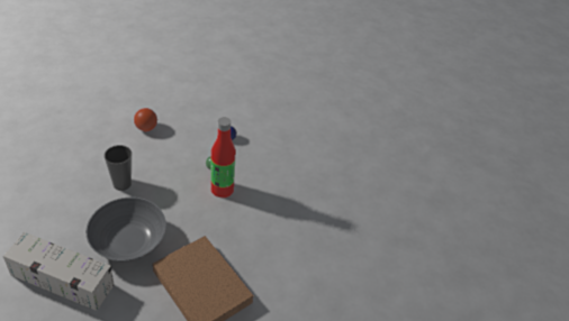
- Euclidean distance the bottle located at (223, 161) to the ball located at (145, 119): 32 cm.
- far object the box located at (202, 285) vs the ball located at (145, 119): The ball.
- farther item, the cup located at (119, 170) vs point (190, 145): Point (190, 145).
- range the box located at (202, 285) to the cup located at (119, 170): 35 cm.
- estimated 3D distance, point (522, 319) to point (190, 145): 89 cm.
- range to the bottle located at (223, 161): 129 cm.
